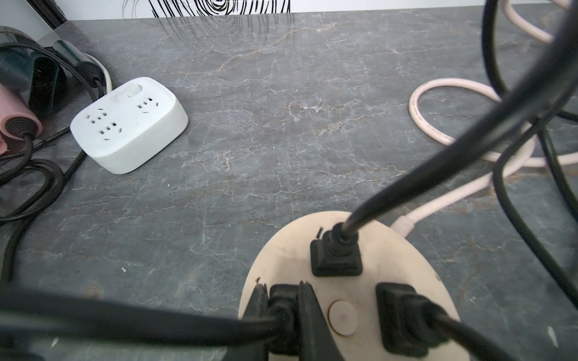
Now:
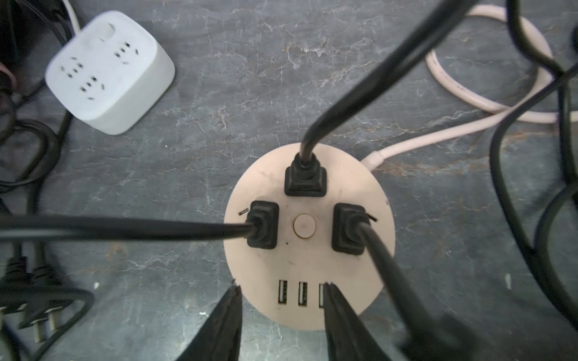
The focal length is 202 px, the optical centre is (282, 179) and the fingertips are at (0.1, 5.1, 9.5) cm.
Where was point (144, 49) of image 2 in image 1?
[164, 102]
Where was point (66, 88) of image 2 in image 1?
[86, 132]
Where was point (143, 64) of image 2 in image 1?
[161, 113]
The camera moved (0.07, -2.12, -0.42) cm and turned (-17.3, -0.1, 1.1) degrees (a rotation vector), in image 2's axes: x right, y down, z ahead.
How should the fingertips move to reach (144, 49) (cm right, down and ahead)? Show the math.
Same point in image 1: (164, 102)
Lens distortion: small
With the camera's turn undone = (164, 102) rotated by (17.3, 0.1, -1.1) degrees = (140, 23)
Parallax in y = 23 - 49 = -26 px
Pixels from centre = 23 - 179 = -156 px
Depth = (focal length · move down - pixels from centre · move ahead) / parallax = (202 · (-2.12) - (-156) · (-0.42)) / (-26) = (-428.24 - 65.52) / (-26) = -493.76 / (-26) = 19.0 cm
Right of the camera ≈ -13.0 cm
Down from the camera ≈ -11.4 cm
Offset = (right, down, depth) - fingertips = (-13.0, -11.4, 19.0) - (0.1, 5.1, 9.5) = (-13.1, -16.5, 9.5) cm
Between the fingers? no
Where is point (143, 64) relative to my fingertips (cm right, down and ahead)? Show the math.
Same point in image 1: (161, 113)
Lens distortion: small, but non-square pixels can throw off triangulation
Depth by eye ≈ 17.9 cm
Right of the camera ≈ -12.4 cm
Down from the camera ≈ -9.6 cm
Offset = (right, down, depth) - fingertips = (-12.4, -9.6, 17.9) - (0.1, 5.1, 9.5) = (-12.5, -14.7, 8.4) cm
Between the fingers? no
